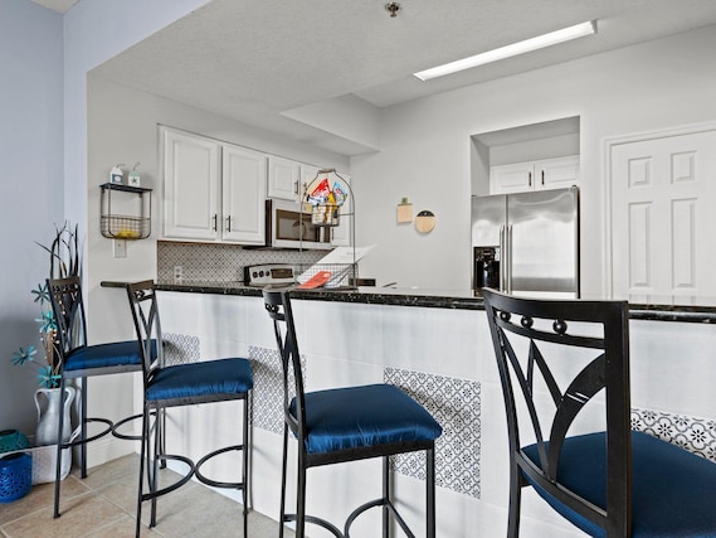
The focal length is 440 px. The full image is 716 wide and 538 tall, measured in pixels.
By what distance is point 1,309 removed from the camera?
8.70 ft

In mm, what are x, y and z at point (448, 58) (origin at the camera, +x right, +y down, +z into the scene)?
(536, -1242, 2611)

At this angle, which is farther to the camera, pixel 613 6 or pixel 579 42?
pixel 579 42

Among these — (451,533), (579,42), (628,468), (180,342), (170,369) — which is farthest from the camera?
(579,42)

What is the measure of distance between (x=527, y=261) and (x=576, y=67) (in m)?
1.58

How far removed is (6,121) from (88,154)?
49cm

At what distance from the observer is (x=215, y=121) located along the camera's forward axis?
136 inches

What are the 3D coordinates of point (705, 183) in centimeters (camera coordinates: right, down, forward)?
(240, -59, 303)

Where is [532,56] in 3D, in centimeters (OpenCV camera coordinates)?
(137, -167, 346)

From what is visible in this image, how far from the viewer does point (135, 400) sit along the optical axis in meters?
2.87

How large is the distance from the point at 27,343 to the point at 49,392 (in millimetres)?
429

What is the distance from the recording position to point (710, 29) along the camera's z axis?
298 cm

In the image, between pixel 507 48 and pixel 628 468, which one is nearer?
pixel 628 468

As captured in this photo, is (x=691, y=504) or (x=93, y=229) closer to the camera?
(x=691, y=504)

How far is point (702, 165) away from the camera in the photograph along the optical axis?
3033 mm

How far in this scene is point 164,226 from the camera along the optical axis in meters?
3.08

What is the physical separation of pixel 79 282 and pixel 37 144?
103cm

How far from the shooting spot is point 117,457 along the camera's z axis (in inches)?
110

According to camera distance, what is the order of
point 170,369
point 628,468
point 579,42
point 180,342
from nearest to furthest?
point 628,468 → point 170,369 → point 180,342 → point 579,42

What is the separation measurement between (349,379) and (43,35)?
115 inches

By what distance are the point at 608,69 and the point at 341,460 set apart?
140 inches

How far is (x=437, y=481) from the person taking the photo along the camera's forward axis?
62.2 inches

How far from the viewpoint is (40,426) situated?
2.55 metres
